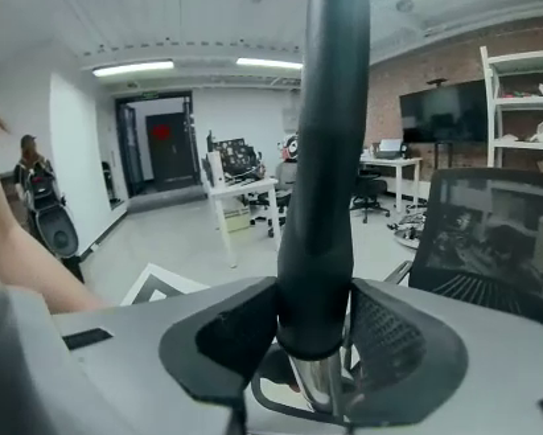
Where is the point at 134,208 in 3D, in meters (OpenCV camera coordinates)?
(-3.357, -0.123, 4.615)

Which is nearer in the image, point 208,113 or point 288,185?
point 288,185

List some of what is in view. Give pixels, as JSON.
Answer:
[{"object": "nozzle", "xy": [326, 102]}]

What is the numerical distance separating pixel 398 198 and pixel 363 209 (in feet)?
1.90

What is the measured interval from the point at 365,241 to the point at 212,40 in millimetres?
3817

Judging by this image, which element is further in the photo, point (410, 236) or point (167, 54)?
point (167, 54)

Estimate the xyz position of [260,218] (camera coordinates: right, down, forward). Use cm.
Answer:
(-16.1, 2.3, 308.2)

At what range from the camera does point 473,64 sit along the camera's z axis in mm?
1262

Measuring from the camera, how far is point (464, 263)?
454 mm

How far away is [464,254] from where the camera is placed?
1.494ft

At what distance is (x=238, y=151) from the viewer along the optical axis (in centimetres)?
172.1

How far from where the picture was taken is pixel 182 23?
197.2 cm

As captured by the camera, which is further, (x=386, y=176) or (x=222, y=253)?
(x=386, y=176)

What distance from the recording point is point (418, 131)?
6.907 feet

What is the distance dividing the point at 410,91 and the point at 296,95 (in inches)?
136.57

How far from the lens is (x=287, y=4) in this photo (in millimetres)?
1710

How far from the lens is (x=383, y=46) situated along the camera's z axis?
2354mm

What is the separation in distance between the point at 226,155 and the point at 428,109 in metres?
2.57
